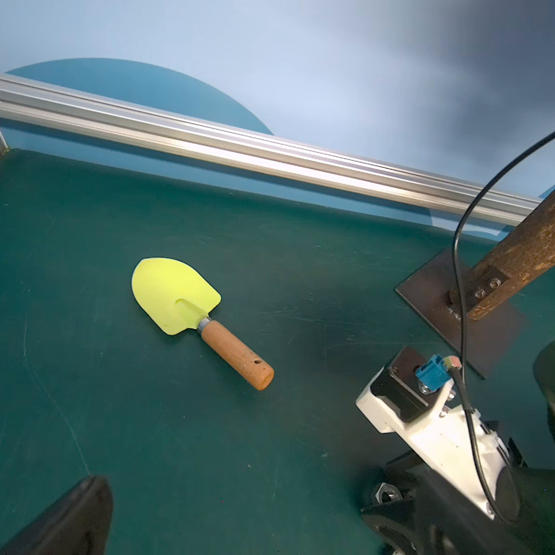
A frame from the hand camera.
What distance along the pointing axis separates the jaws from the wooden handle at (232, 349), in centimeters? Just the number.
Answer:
17.2
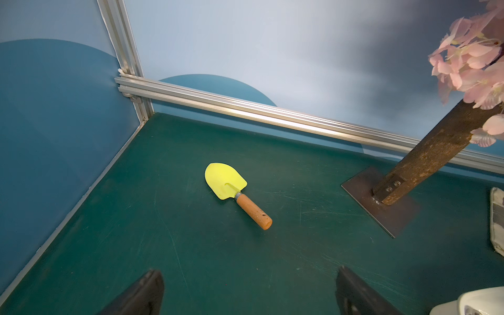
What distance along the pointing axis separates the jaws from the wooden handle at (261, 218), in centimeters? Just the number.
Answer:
17.5
